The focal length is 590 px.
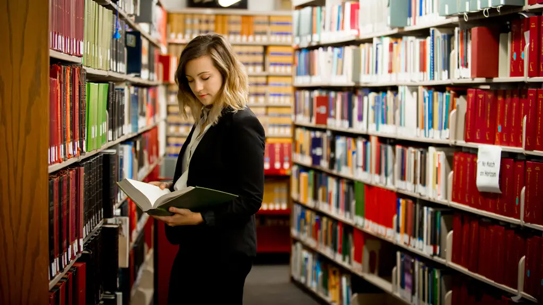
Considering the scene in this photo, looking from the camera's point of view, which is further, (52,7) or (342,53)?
(342,53)

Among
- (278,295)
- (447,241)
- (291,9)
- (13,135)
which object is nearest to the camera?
(13,135)

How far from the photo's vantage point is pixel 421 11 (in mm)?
3543

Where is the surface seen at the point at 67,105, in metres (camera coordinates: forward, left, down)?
(2.20, 0.76, -0.17)

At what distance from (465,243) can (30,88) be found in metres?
2.32

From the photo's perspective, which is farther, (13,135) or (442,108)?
(442,108)

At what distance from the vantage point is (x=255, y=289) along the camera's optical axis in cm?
533

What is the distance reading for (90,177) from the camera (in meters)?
2.64

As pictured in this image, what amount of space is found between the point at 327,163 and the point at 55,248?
9.46 feet

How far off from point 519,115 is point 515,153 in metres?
0.27

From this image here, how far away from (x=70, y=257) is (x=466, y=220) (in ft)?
6.68

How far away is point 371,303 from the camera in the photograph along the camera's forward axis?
4.43m

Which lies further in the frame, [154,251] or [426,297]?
[154,251]

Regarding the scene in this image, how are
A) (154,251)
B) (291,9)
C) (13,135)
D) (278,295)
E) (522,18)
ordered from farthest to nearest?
(291,9)
(278,295)
(154,251)
(522,18)
(13,135)

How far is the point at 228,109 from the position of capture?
84.4 inches

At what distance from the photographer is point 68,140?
2.26 m

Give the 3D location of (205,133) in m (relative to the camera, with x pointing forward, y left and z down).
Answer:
(2.16, 0.24, -0.07)

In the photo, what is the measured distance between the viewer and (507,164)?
2850 millimetres

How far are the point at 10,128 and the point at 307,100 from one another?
336 cm

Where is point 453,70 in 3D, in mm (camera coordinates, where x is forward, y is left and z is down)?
(3252, -1003, -451)

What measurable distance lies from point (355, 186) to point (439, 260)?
106cm

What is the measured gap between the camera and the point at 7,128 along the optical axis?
1.91 m

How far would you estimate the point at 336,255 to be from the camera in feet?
15.2
